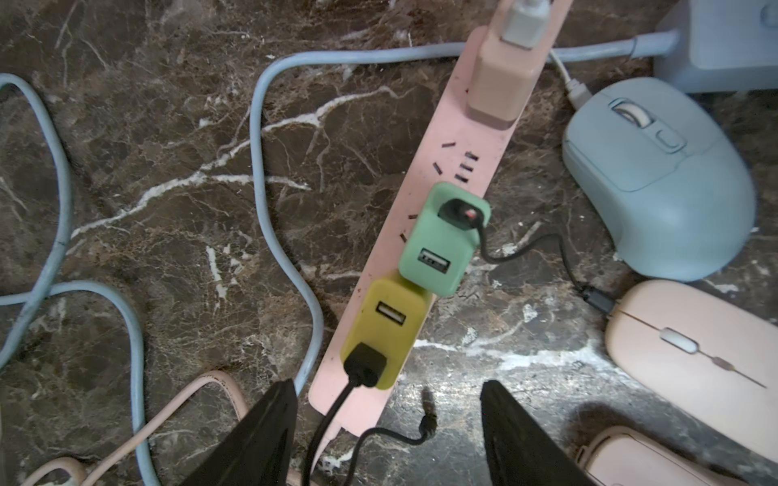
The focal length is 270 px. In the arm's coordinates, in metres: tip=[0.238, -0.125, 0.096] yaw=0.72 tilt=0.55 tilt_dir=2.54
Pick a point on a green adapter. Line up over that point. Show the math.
Green adapter: at (441, 244)
Spot straight below the gripper: (391, 379)
Offset right in the picture: about 0.021 m
Offset up in the picture: about 0.051 m
Picture right, in the arm's axes = (cos(yaw), sin(yaw)) = (cos(0.72), sin(0.72)) = (0.752, 0.659)
Picture up, in the arm's axes = (-sin(yaw), cos(yaw)) = (-0.659, 0.752)
Move = offset right * picture right + offset up * picture up = 0.021 * (0.752, 0.659) + 0.051 * (-0.659, 0.752) = (-0.018, 0.052) m
New position = tip + move = (0.238, -0.125) + (-0.018, 0.052) = (0.220, -0.073) m
Distance to move = sqrt((-0.018)^2 + 0.052^2) = 0.055 m
Lined up to begin with (within 0.02 m)? 0.055 >= 0.02, so no
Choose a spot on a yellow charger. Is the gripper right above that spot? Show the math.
Yellow charger: at (395, 304)
Spot straight below the gripper: (391, 379)
Offset right in the picture: about 0.002 m
Offset up in the picture: about 0.029 m
Picture right, in the arm's axes = (cos(yaw), sin(yaw)) = (cos(0.72), sin(0.72)) = (0.752, 0.659)
Picture up, in the arm's axes = (-sin(yaw), cos(yaw)) = (-0.659, 0.752)
Move = offset right * picture right + offset up * picture up = 0.002 * (0.752, 0.659) + 0.029 * (-0.659, 0.752) = (-0.018, 0.023) m
New position = tip + move = (0.238, -0.125) + (-0.018, 0.023) = (0.220, -0.102) m
Distance to move = sqrt((-0.018)^2 + 0.023^2) = 0.029 m
Lined up (within 0.02 m)? 0.029 >= 0.02, so no
